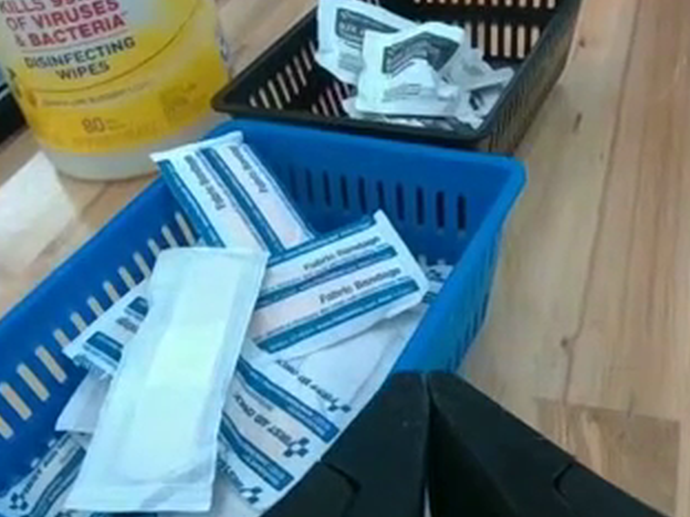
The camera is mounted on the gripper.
further back: pixel x=529, y=34 or pixel x=343, y=407 ... Pixel x=529, y=34.
pixel x=660, y=233 camera distance ... 0.272 metres.
camera range to pixel x=273, y=478 ... 0.182 metres.
pixel x=237, y=398 depth ... 0.199 metres.
pixel x=531, y=301 distance to camera ... 0.260 metres.
viewer distance to pixel x=43, y=191 ... 0.373 metres.
